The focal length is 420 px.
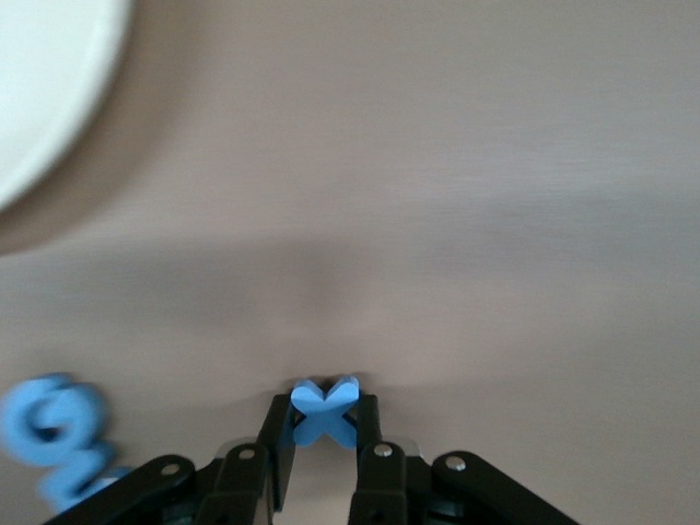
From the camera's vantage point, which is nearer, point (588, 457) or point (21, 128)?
point (21, 128)

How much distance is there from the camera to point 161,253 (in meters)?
0.156

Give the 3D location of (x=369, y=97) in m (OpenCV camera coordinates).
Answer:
(0.006, -0.061, 0.154)

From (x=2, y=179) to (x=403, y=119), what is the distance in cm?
13.0

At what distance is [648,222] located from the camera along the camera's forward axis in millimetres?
161

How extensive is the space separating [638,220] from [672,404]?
0.245ft

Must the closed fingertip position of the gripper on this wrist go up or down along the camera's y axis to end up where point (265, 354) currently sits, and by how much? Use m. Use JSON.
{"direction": "up", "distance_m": 0.026}

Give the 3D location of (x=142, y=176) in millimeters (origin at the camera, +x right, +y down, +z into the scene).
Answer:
(-77, -32, 154)

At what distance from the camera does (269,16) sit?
15.1 centimetres

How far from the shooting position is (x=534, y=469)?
16.6cm

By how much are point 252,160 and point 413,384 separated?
0.104 metres

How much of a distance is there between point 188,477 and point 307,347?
0.063m

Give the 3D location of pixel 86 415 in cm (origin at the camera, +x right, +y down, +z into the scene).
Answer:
(-9.7, 5.5, 15.4)

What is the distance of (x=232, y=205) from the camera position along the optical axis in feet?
0.510

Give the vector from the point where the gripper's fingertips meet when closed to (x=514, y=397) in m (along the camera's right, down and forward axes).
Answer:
(0.074, -0.008, 0.000)

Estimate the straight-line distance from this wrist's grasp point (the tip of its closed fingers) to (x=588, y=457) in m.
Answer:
0.106

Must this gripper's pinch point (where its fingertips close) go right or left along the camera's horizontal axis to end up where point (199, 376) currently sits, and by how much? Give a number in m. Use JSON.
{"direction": "left", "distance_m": 0.047}

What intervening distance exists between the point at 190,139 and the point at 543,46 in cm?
13.4

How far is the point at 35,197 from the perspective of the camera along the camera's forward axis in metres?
0.153

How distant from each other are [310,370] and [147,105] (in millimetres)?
114

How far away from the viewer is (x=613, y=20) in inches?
6.10

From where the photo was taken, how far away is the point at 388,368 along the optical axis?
6.36 inches

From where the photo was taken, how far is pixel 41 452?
153mm
